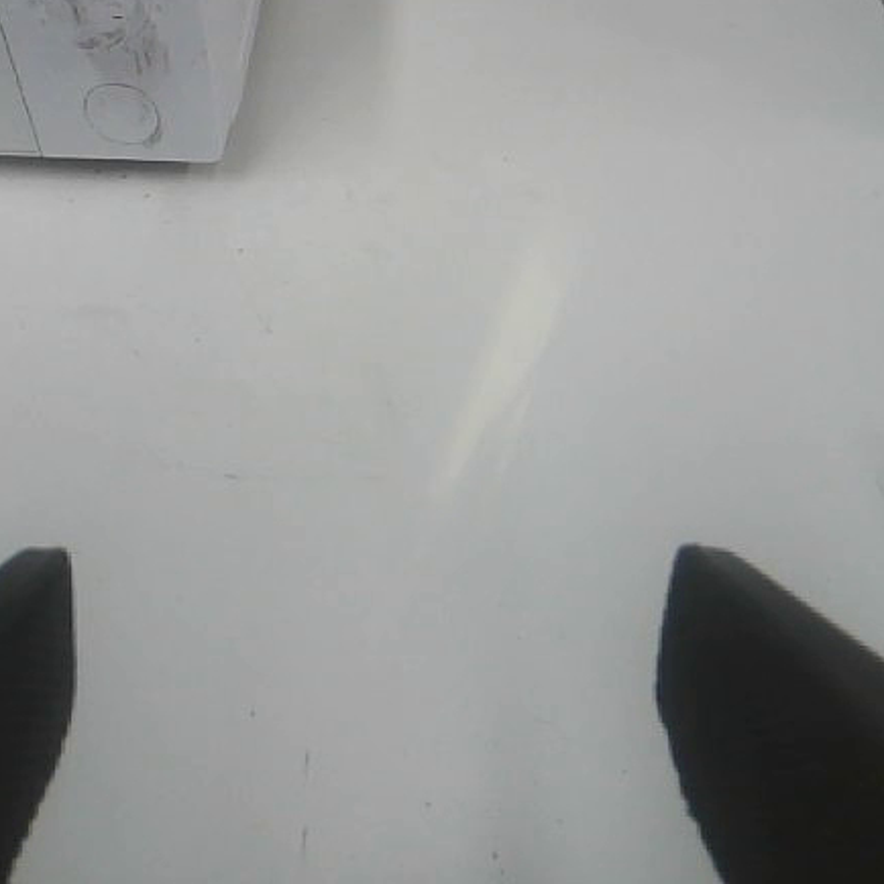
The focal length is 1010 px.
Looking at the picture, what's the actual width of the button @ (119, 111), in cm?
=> The button @ (119, 111): about 3.5 centimeters.
